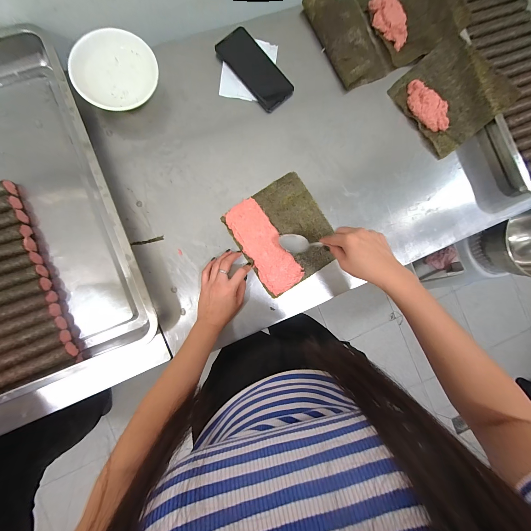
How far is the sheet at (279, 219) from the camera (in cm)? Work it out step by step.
Edge pixels: (257, 192), (310, 276)
Actual size across the view ≈ 20.0 cm
Apparent size = √((310 − 257)² + (276 − 192)²) = 99 px
Focal length ≈ 240 px
Distance = focal length × actual size ÷ apparent size = 240 × 20.0 ÷ 99 = 48.5 cm
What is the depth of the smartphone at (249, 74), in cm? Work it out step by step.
Edge pixels: (226, 36), (283, 102)
Actual size across the view ≈ 18.1 cm
Apparent size = √((283 − 226)² + (102 − 36)²) = 87 px
Distance = focal length × actual size ÷ apparent size = 240 × 18.1 ÷ 87 = 49.9 cm
